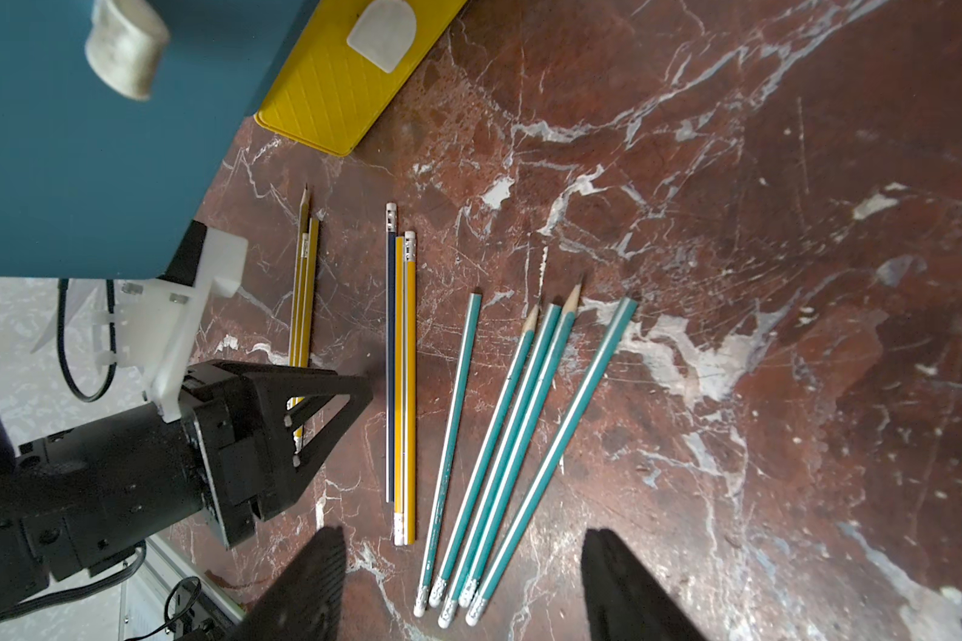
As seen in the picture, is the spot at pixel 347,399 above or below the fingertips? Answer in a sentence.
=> In the picture, the spot at pixel 347,399 is above the fingertips.
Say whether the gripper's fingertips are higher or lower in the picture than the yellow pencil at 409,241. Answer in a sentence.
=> In the picture, the gripper's fingertips appear lower than the yellow pencil at 409,241.
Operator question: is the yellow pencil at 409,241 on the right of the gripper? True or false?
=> false
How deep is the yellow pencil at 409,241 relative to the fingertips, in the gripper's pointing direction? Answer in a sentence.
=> Moving straight along its axis, the tool tip reaches the level of the yellow pencil at 409,241 after 0.199 metres.
